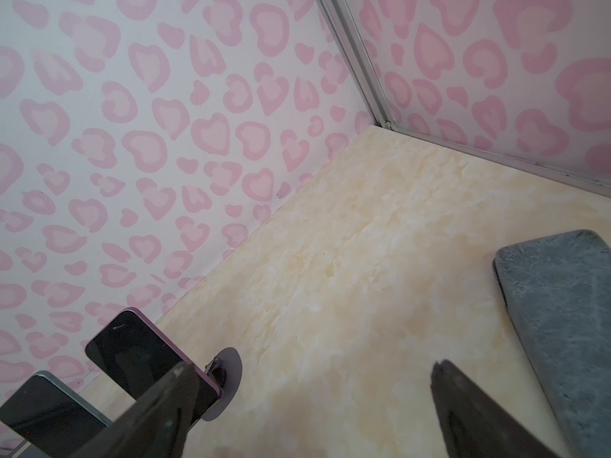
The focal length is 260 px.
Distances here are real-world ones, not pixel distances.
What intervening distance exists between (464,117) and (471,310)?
29.7 centimetres

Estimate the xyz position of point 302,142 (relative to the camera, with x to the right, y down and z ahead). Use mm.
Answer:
(-5, -174, 556)

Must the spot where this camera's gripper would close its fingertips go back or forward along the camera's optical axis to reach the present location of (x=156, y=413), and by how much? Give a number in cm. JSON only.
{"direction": "back", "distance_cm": 2.0}

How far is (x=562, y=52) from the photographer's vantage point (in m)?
0.236

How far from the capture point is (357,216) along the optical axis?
1.309ft

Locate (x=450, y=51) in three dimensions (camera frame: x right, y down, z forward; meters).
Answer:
(0.194, -0.221, 0.337)

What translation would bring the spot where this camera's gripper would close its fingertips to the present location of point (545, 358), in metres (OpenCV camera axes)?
(0.152, 0.026, 0.064)

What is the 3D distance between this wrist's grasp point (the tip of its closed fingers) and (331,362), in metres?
0.209

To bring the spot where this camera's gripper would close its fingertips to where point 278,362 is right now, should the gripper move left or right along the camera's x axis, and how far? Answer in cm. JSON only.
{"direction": "left", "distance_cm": 3.4}

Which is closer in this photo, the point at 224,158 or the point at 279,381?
the point at 279,381

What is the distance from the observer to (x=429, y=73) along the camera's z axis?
395 millimetres

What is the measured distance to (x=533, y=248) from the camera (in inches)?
7.79

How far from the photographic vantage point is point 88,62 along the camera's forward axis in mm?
407

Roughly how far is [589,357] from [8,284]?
0.821 m

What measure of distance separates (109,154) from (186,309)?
1.016 feet

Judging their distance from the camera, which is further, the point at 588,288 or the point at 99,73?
the point at 99,73

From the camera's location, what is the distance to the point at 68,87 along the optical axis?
0.413m

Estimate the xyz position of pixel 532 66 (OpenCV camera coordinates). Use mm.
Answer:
(241, -162, 266)

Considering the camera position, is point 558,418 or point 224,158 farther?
point 224,158

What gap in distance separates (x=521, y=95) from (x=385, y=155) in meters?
0.193

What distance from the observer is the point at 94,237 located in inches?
20.27

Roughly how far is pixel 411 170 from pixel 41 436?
22.93 inches

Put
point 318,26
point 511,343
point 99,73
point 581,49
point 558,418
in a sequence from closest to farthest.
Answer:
1. point 558,418
2. point 511,343
3. point 581,49
4. point 99,73
5. point 318,26

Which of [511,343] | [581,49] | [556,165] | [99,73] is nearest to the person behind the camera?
[511,343]

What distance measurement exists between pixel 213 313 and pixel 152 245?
0.207 metres

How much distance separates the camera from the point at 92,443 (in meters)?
0.062

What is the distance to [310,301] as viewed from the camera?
1.156ft
